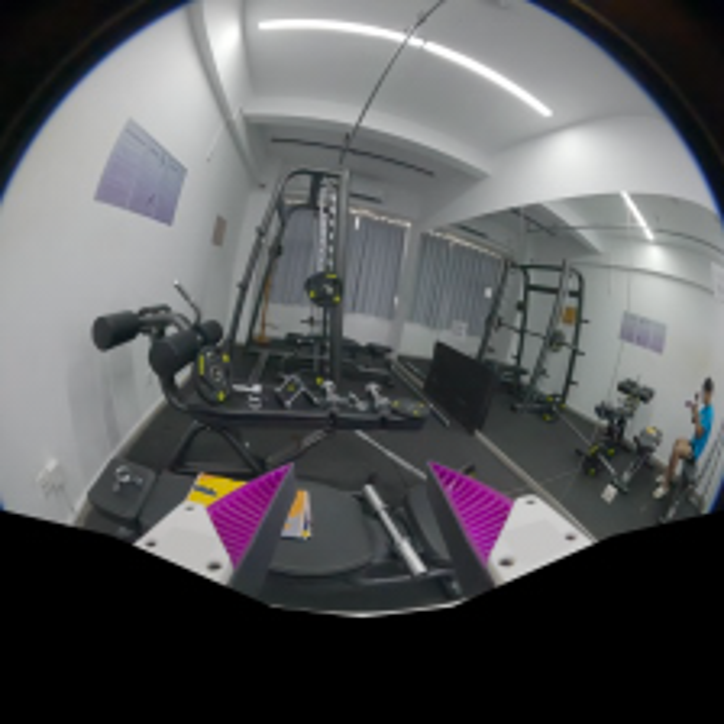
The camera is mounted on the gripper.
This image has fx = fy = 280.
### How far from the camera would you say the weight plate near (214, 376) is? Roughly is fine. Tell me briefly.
Close to 1.1 meters.

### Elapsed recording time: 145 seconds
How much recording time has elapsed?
145 seconds

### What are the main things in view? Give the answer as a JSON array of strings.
["weight bench", "weight rack machine", "weight plates", "silver bar", "wall mirror", "wall posters", "window blinds", "ceiling strip light", "person in the mirror", "gripper fingers"]

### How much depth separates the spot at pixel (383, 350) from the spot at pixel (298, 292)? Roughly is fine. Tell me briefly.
1.3 meters more distance.

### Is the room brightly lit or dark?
Brightly lit

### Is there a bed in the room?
No, there is no bed in view.

